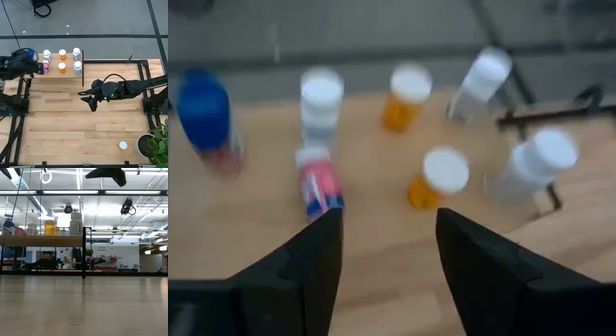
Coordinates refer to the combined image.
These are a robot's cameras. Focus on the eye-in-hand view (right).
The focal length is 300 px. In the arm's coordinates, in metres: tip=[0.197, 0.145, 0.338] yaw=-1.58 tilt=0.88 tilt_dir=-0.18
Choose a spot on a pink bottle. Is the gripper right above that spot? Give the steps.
Pink bottle: at (318, 185)
Going straight down, the gripper lands at: (332, 294)
Error right in the picture ≈ -0.022 m
Error up in the picture ≈ 0.094 m
Picture right, in the arm's axes = (cos(yaw), sin(yaw)) = (cos(-1.58), sin(-1.58)) = (-0.009, -1.000)
Picture up, in the arm's axes = (-sin(yaw), cos(yaw)) = (1.000, -0.009)
Move = error right · picture right + error up · picture up = -0.022 · (-0.009, -1.000) + 0.094 · (1.000, -0.009) = (0.094, 0.021) m
Target = tip + move = (0.197, 0.145) + (0.094, 0.021) = (0.291, 0.166) m
Distance to move = √(0.094² + 0.021²) = 0.096 m
Lined up (within 0.02 m)? 0.096 ≥ 0.02, so no
